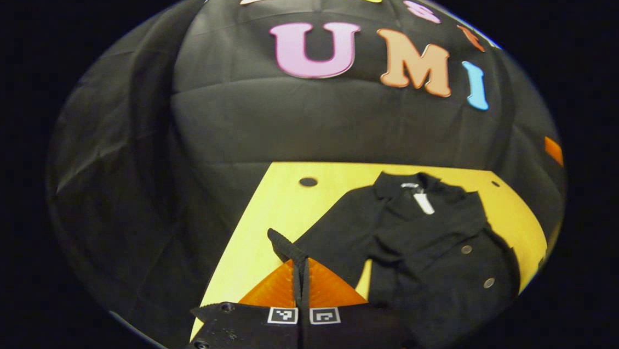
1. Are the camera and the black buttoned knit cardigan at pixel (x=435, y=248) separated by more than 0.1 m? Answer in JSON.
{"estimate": true}
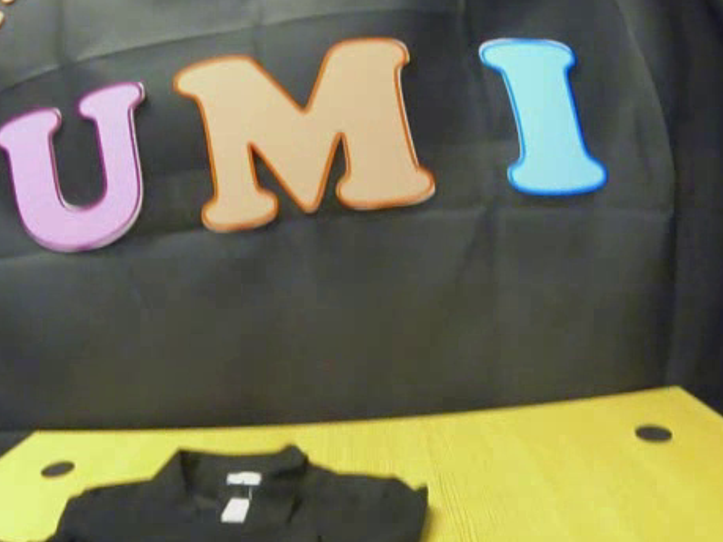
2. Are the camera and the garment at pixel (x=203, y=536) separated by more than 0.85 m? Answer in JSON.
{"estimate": false}
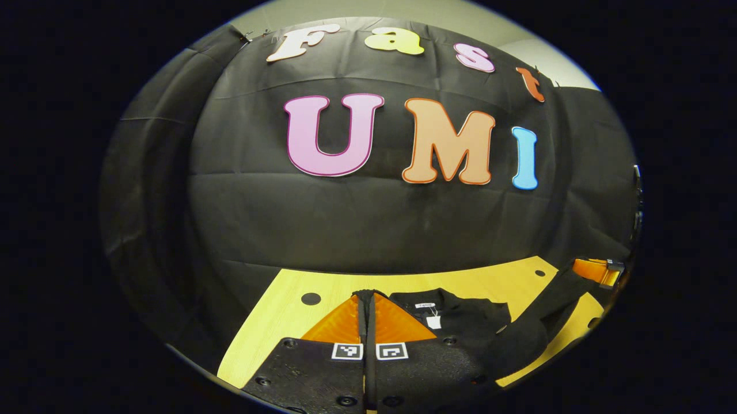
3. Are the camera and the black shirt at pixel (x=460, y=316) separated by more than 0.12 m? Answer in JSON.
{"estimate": true}
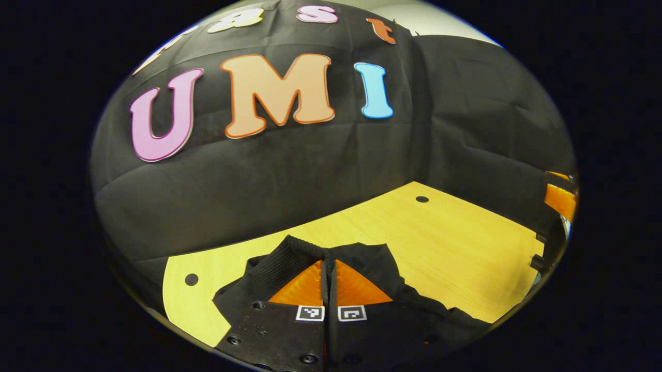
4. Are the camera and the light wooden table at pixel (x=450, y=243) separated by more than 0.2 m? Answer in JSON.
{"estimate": true}
